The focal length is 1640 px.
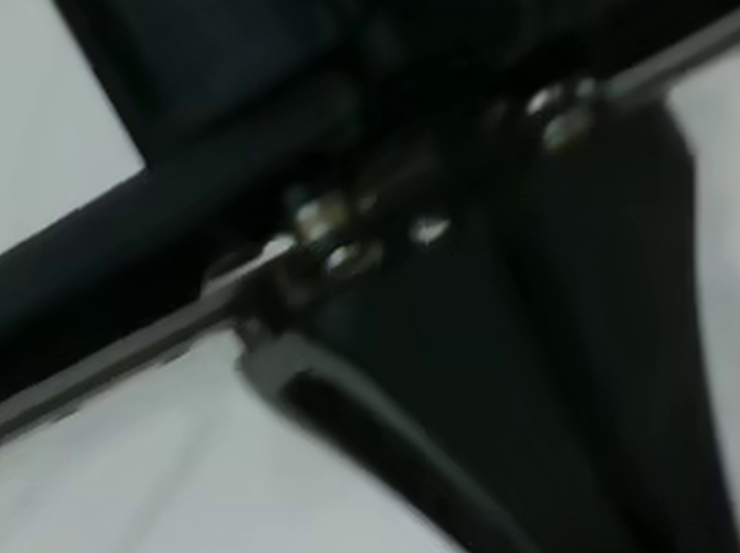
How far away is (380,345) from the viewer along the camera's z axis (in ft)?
0.58

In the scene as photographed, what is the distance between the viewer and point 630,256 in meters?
0.19

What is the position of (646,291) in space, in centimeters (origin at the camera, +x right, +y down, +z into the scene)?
(3.1, 0.2, 18.7)

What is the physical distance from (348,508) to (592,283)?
0.17m

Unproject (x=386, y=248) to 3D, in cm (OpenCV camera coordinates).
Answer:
(0.2, -0.3, 17.7)

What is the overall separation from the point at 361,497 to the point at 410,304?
17.5 cm

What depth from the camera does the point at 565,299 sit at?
0.600 feet

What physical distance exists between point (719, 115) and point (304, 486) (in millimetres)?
123

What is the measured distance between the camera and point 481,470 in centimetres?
18.1

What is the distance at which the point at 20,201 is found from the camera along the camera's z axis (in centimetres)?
49.2

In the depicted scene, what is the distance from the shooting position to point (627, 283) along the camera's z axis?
0.19 m

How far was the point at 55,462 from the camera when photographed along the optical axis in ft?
1.32

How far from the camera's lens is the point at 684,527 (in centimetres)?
18.8

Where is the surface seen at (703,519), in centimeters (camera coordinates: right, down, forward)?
(3.7, 2.7, 18.9)

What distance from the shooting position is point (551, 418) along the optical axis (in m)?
0.18
